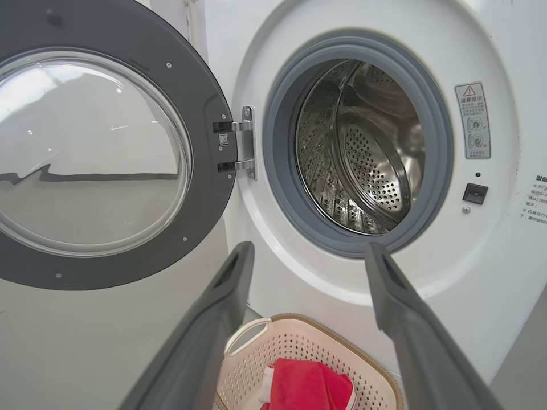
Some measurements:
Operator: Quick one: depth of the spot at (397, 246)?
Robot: 39.0 cm
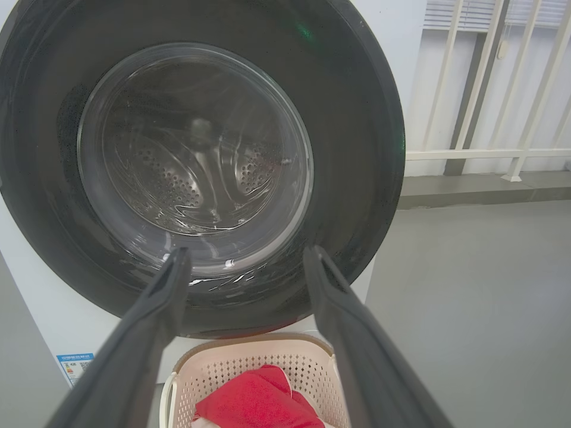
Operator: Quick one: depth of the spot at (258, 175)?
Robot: 42.7 cm
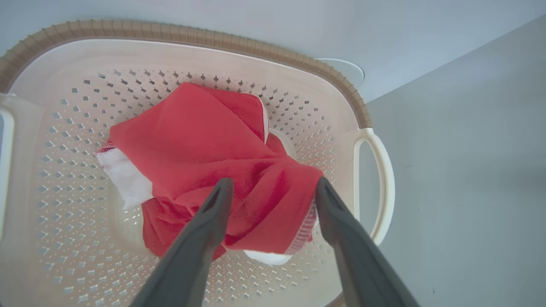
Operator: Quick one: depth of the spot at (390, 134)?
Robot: 39.3 cm
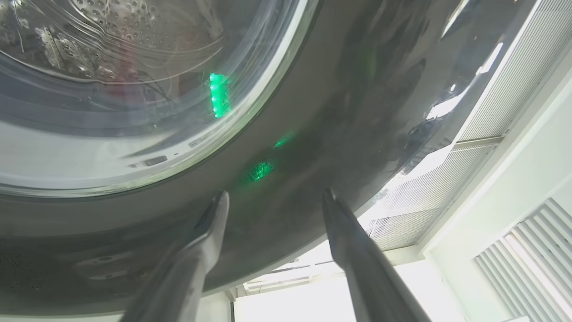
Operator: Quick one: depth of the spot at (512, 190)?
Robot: 174.9 cm
